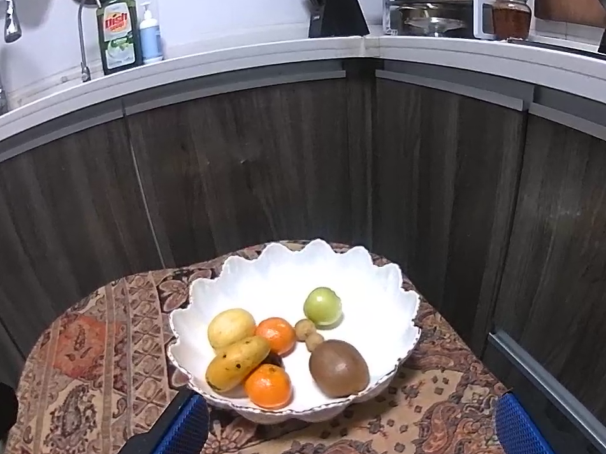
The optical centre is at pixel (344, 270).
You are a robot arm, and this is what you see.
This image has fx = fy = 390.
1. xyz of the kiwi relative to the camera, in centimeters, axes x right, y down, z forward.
(-1.3, 8.5, 37.8)
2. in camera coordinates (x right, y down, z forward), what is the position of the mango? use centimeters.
(-10.9, 8.0, 36.6)
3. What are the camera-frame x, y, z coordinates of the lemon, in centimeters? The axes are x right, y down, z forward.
(-13.6, 5.3, 42.4)
